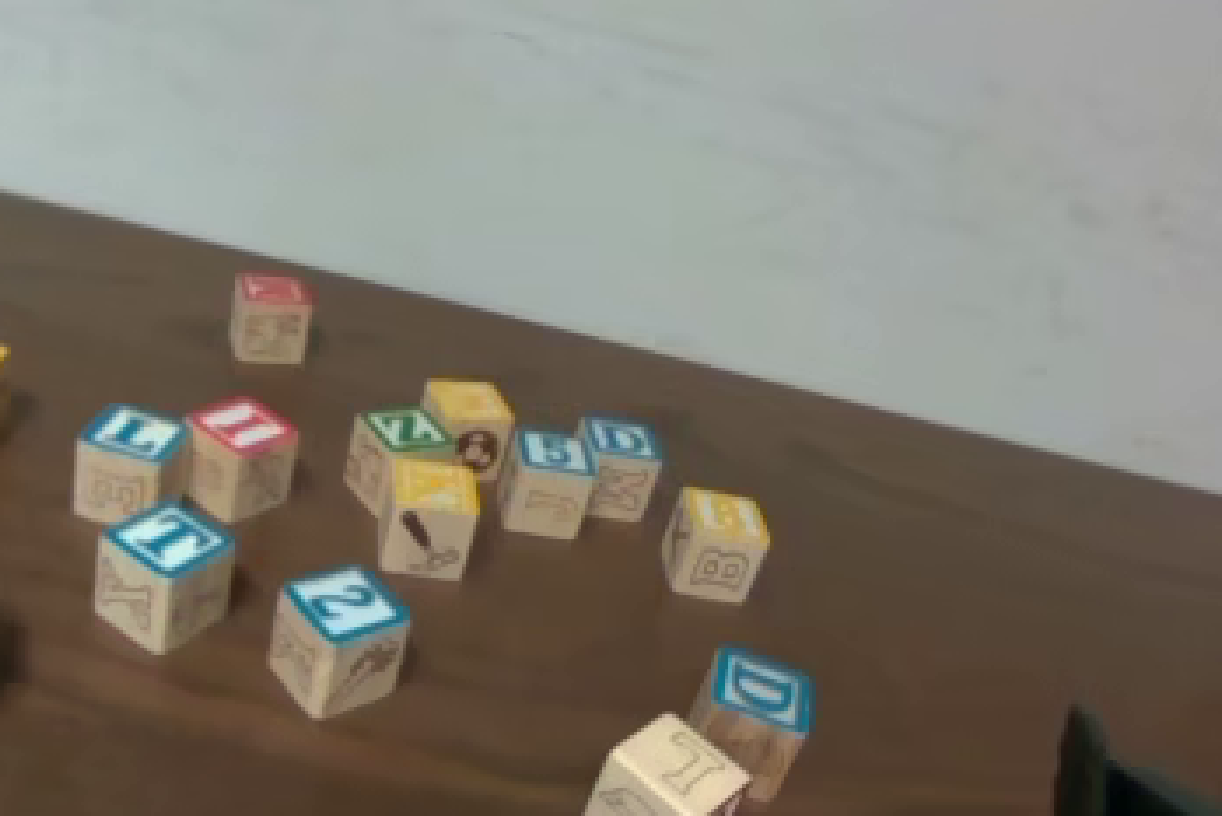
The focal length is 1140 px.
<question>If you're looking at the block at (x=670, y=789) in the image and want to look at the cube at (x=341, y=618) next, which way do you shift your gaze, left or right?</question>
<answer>left</answer>
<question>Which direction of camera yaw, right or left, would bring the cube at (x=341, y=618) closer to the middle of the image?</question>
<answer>left</answer>
